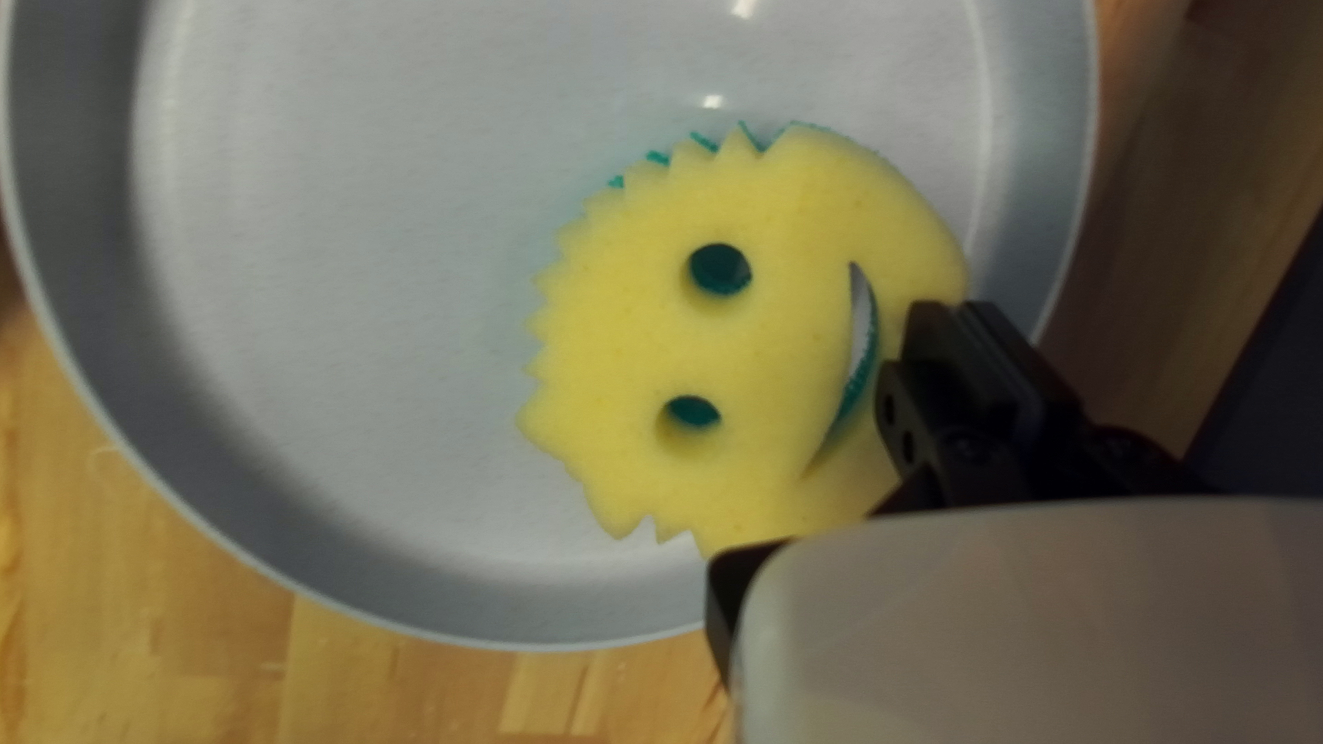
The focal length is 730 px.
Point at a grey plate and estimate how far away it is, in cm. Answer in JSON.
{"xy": [300, 169], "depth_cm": 17.6}
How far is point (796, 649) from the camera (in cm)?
6.7
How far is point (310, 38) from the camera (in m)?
0.166
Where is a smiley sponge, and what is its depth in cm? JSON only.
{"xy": [695, 412], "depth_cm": 17.8}
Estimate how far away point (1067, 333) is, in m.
0.239
